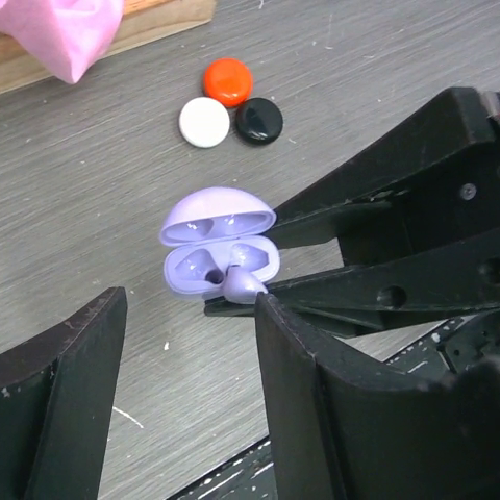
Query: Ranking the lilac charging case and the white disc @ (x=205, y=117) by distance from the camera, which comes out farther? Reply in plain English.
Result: The white disc is deeper.
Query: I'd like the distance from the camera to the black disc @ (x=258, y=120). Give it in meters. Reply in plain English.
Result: I'd estimate 0.402m.
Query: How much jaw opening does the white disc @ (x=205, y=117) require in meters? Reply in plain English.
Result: Around 0.049m, I'd say.
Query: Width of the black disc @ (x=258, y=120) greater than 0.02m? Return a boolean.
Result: true
